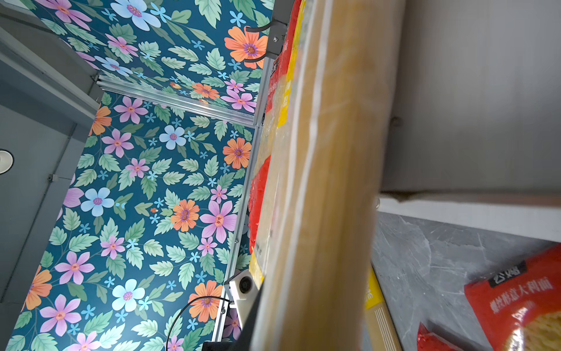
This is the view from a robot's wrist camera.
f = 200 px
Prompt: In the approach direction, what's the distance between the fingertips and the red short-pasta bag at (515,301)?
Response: About 3.0 in.

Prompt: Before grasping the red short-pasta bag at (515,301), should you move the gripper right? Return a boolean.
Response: True

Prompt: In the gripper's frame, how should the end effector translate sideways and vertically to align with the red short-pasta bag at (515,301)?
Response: Right 10.5 in / down 5.9 in.

